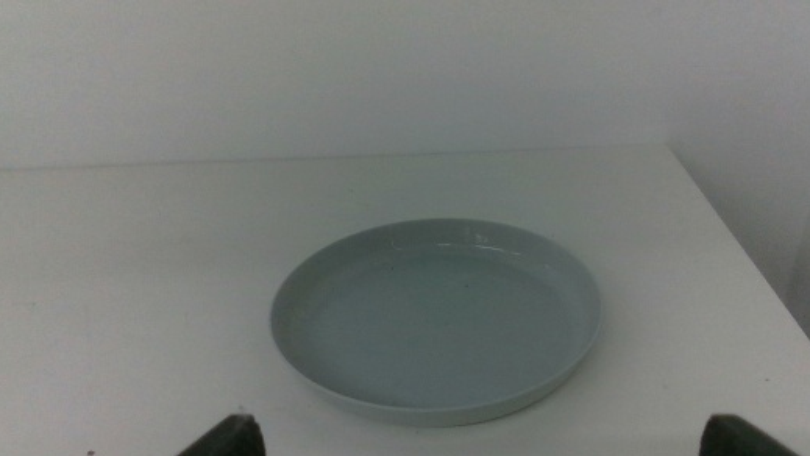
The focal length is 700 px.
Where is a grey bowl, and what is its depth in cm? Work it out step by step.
Pixel: (436, 317)
Edge pixels: (270, 322), (598, 322)
Size in the image = 598 - 270 = 328 px
Physical size ≈ 17.9 cm
Distance = focal length × physical size / size in the image = 700 × 17.9 / 328 = 38.2 cm
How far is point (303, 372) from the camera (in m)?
0.362
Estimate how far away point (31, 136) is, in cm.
61.0
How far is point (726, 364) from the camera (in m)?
0.374
